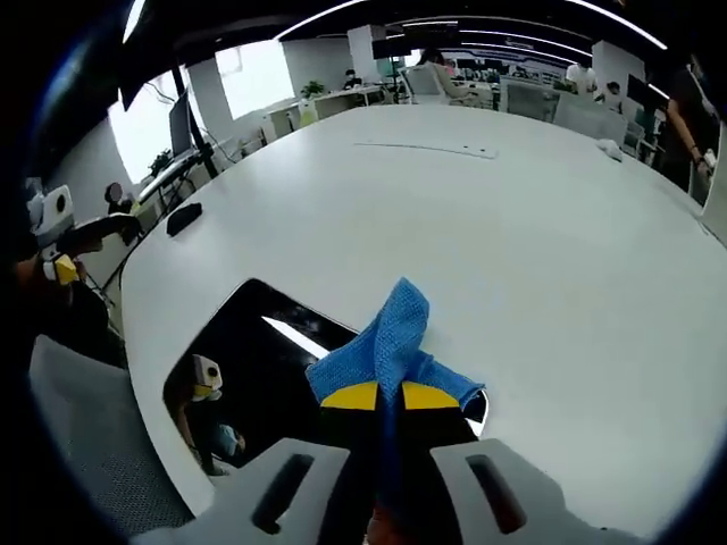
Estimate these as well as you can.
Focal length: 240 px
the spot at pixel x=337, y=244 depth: 23.6 cm.
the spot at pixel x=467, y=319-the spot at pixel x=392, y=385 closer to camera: The spot at pixel x=392, y=385.
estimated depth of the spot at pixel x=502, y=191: 26.7 cm.
